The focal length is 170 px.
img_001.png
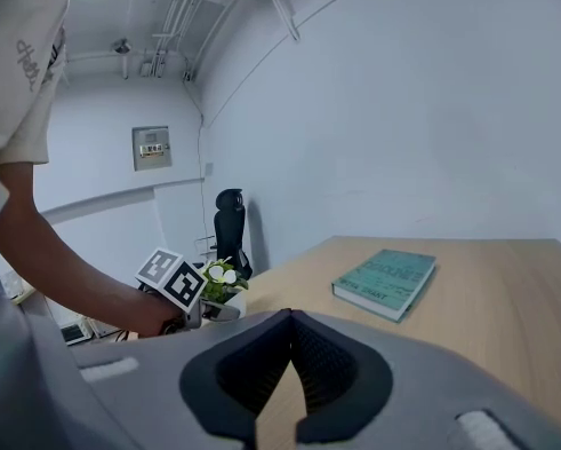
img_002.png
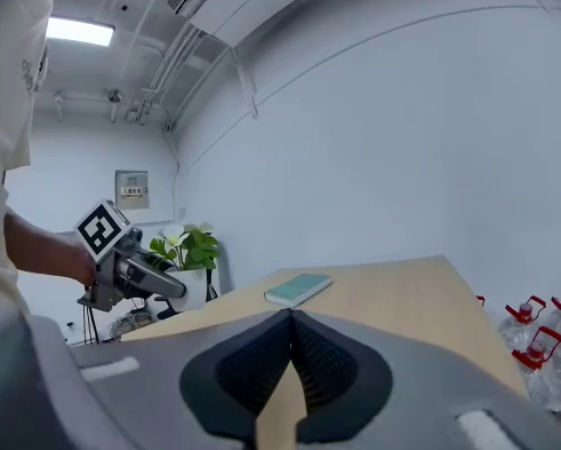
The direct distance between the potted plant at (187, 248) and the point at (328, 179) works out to 0.90 metres.
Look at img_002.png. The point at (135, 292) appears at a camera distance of 0.22 metres.
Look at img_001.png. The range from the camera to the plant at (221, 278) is 0.34 metres.
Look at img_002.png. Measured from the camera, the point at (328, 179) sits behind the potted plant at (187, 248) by 0.73 metres.
